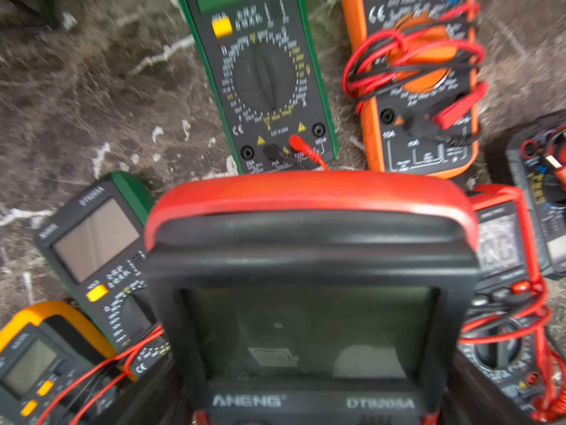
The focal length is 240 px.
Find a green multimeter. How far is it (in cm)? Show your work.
Pixel: (254, 37)
Opposite edges: (213, 90), (317, 66)
Apparent size = √((317 − 213)² + (90 − 66)²) = 107 px
Actual size ≈ 7.7 cm
Distance = focal length × actual size / apparent size = 240 × 7.7 / 107 = 17.3 cm
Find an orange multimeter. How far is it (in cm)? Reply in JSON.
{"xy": [409, 77], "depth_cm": 15.3}
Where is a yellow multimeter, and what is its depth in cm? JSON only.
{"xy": [48, 346], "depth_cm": 18.3}
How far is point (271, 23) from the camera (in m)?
0.17
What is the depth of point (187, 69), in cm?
19.3
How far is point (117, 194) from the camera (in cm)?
17.7
